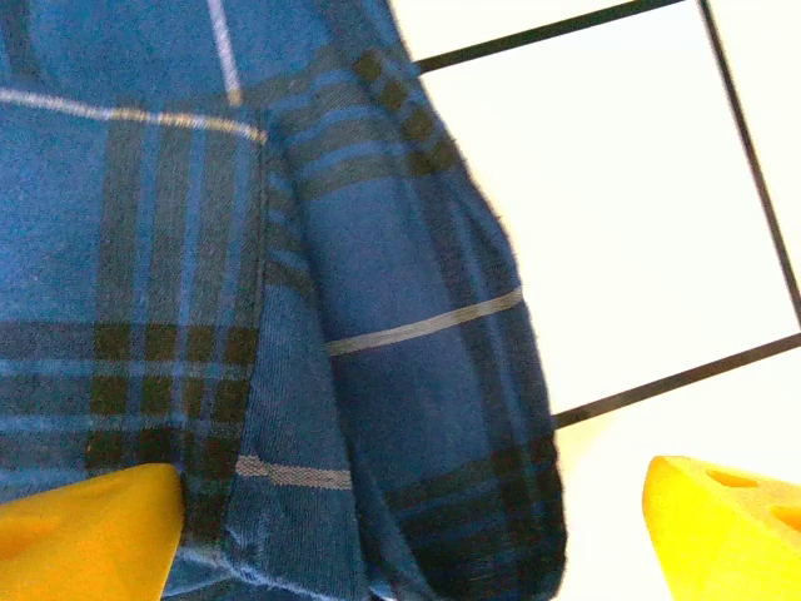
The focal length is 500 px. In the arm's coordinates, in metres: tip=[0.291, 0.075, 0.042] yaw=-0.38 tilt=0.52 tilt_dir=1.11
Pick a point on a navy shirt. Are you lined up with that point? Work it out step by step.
Navy shirt: pixel (188, 251)
Spot straight below the gripper: (404, 452)
Gap right in the picture ~ -0.050 m
Gap up in the picture ~ 0.049 m
Picture right, in the arm's axes = (cos(yaw), sin(yaw)) = (cos(-0.38), sin(-0.38)) = (0.929, -0.371)
Picture up, in the arm's axes = (-sin(yaw), cos(yaw)) = (0.371, 0.929)
Move = gap right * picture right + gap up * picture up = -0.050 * (0.929, -0.371) + 0.049 * (0.371, 0.929) = (-0.028, 0.064) m
Goal = tip + move = (0.291, 0.075) + (-0.028, 0.064) = (0.263, 0.139) m
Length of the move = sqrt((-0.028)**2 + 0.064**2) = 0.070 m
Lined up (within 0.02 m)? 0.070 >= 0.02, so no
